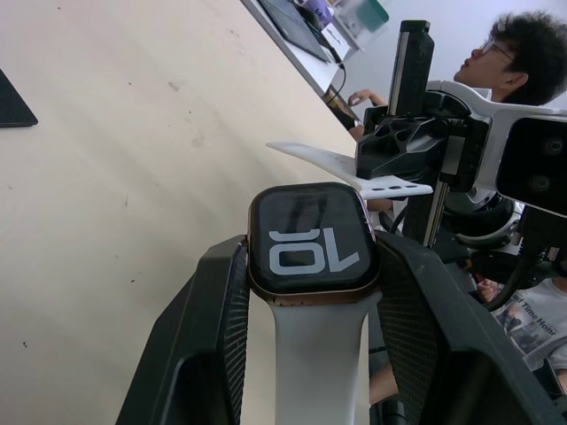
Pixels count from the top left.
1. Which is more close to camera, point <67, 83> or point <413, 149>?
Point <413, 149>.
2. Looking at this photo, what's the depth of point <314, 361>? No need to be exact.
9 centimetres.
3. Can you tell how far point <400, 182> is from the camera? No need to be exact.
13 centimetres.
